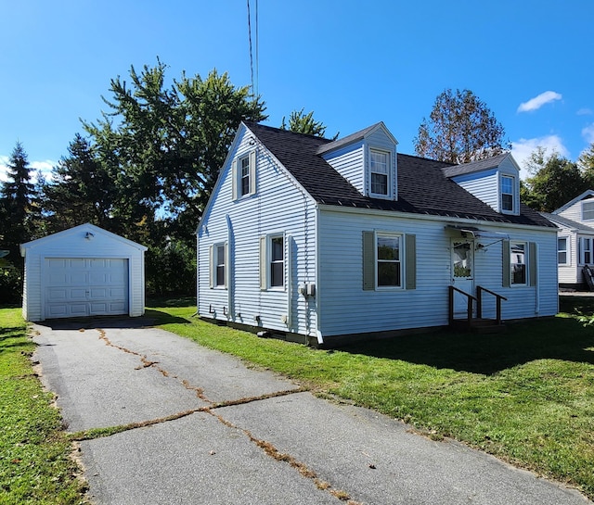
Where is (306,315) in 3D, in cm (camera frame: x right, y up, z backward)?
(23, -147, -992)

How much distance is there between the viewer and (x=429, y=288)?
37.0 ft

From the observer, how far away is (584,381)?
649cm

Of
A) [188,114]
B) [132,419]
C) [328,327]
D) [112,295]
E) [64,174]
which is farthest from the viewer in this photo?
[64,174]

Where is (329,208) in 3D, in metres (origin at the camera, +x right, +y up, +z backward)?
(0.72, 1.00, -9.63)

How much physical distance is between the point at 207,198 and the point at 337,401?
910 inches

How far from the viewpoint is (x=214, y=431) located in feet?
14.9

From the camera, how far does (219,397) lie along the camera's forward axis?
578 cm

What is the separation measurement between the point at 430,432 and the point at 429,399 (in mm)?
1081

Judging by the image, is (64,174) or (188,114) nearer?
(188,114)

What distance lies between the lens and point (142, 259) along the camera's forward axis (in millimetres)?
16938

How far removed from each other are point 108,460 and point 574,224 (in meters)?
27.8

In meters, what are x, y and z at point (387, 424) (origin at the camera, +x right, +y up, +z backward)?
(1.01, -1.93, -4.79)

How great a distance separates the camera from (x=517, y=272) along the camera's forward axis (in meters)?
13.5

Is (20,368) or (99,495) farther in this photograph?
(20,368)

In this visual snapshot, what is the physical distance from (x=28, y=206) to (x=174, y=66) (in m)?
15.5

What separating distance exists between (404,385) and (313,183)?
5597 millimetres

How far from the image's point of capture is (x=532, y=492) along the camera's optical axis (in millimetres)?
3238

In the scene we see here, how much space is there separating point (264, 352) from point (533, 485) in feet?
20.3

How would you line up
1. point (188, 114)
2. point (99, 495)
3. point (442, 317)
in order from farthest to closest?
1. point (188, 114)
2. point (442, 317)
3. point (99, 495)

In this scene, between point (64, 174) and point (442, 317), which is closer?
point (442, 317)

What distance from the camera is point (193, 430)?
15.0 ft

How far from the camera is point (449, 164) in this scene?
54.7 feet
